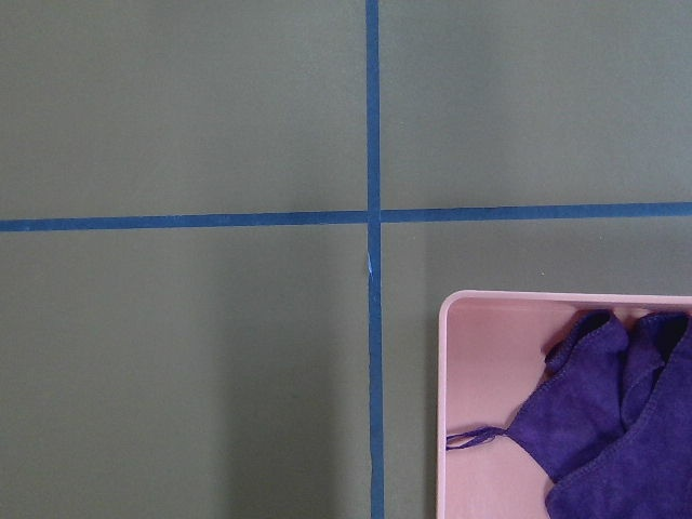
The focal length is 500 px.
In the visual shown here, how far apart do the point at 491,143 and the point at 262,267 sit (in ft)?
0.671

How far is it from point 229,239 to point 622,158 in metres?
0.310

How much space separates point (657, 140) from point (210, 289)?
1.195 feet

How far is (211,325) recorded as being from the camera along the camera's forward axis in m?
0.399

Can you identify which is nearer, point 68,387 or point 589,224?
point 589,224

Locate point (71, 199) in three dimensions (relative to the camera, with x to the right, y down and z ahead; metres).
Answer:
(-0.230, -0.049, 0.418)

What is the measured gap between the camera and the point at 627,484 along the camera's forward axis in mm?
335

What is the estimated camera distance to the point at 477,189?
0.387 m

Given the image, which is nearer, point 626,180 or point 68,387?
point 626,180

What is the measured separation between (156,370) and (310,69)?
27.3cm

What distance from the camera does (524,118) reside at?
0.388 meters

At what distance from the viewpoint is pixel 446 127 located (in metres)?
0.393

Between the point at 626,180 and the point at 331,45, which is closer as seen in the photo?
the point at 626,180

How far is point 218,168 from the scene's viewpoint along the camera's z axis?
408mm

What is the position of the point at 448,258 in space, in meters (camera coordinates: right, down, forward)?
(0.078, 0.001, 0.386)

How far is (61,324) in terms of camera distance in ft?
1.349

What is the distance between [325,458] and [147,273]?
205 millimetres

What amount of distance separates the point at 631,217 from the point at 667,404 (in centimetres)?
13.5

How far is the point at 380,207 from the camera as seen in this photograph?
0.394 m

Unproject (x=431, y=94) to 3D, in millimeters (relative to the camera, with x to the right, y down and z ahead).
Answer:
(67, -129, 396)

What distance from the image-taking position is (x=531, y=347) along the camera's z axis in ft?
1.222
